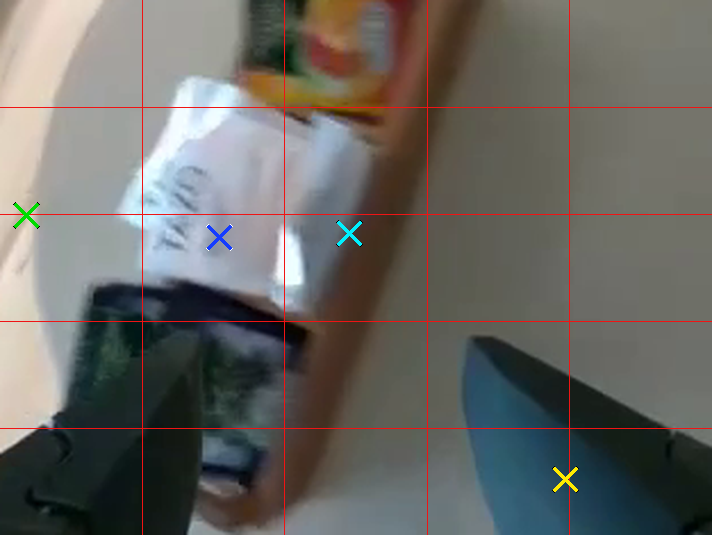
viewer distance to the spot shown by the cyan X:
0.272 metres
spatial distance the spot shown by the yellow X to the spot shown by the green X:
0.373 metres
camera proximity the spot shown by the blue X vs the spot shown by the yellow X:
The spot shown by the yellow X
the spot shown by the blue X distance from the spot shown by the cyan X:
0.049 metres
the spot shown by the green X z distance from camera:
0.389 metres
